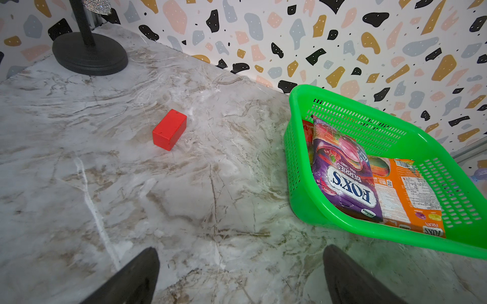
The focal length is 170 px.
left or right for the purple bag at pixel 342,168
The purple bag at pixel 342,168 is positioned to the gripper's right.
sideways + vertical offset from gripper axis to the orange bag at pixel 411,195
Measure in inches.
In the gripper frame, pointing the fingers straight at the orange bag at pixel 411,195 calls for a shift of 11.9 inches right and 4.1 inches down.
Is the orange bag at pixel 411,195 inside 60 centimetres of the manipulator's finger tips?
Yes.
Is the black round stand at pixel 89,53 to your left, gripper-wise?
Yes.
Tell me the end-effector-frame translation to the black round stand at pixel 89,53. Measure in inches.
The TCP reaches the black round stand at pixel 89,53 after a tool-frame translation of 10.7 inches left, 4.3 inches up and 11.5 inches forward.
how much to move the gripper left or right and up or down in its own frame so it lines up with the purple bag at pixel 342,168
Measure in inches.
The alignment correction needed for the purple bag at pixel 342,168 in the end effector's frame is 6.1 inches right and 1.7 inches down.
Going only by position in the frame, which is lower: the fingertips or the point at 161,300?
The point at 161,300 is lower in the frame.
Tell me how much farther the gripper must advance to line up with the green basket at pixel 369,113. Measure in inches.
The along-axis distance from the fingertips to the green basket at pixel 369,113 works out to 11.5 inches.
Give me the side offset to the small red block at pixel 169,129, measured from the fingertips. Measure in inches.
The off-center distance of the small red block at pixel 169,129 from the gripper centerline is 4.3 inches left.
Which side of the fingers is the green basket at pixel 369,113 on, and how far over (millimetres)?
The side-to-side move that centers the gripper on the green basket at pixel 369,113 is 265 millimetres right.
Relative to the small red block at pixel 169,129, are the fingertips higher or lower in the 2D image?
In the 2D image, the fingertips appear lower than the small red block at pixel 169,129.
